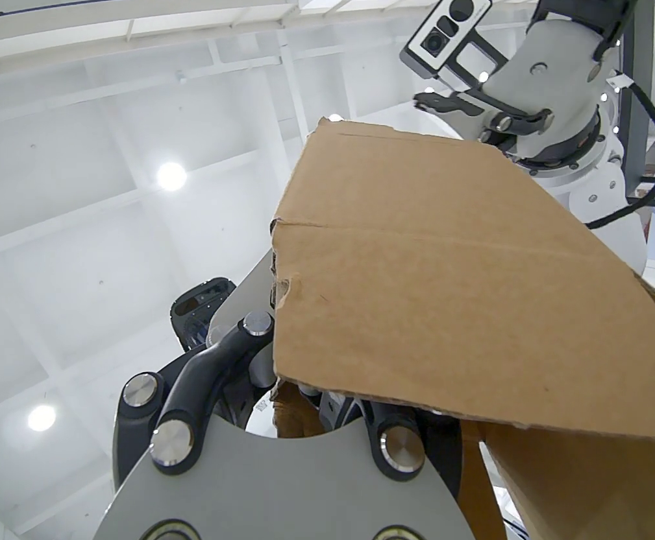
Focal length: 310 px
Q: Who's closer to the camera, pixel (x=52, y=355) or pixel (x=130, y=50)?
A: pixel (x=130, y=50)
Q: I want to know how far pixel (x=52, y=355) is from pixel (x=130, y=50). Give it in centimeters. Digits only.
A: 358
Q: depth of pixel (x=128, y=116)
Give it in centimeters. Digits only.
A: 297
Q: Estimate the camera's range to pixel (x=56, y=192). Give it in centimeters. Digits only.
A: 292
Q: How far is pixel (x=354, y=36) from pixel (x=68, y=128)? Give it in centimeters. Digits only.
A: 348
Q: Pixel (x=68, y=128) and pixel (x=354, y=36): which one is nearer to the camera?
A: pixel (x=68, y=128)
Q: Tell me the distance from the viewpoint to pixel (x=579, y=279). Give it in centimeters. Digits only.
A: 8
